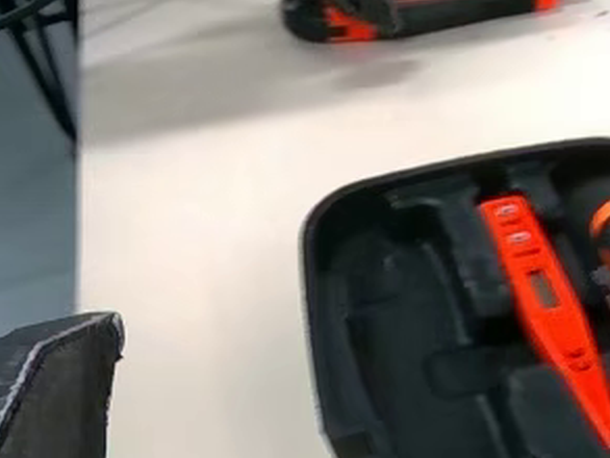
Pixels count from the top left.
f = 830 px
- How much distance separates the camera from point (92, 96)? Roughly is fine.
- 41 cm
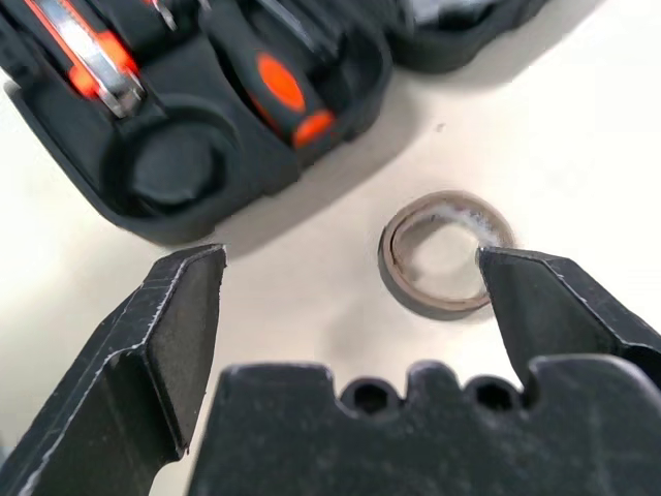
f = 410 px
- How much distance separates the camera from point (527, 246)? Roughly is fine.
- 17 cm
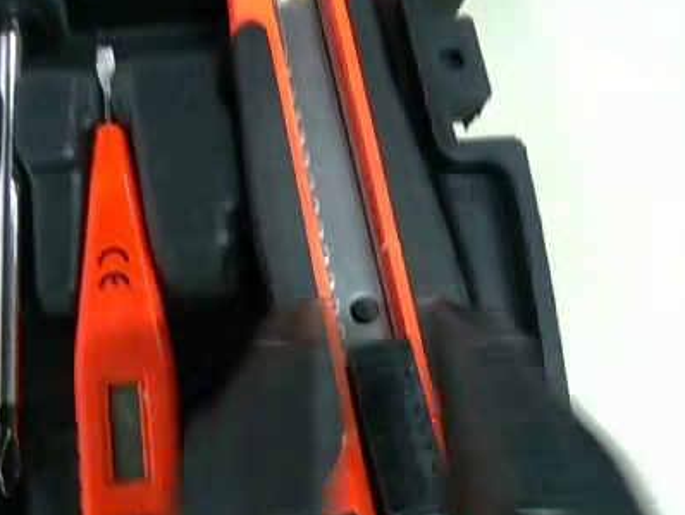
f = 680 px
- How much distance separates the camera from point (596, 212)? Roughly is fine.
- 16 cm
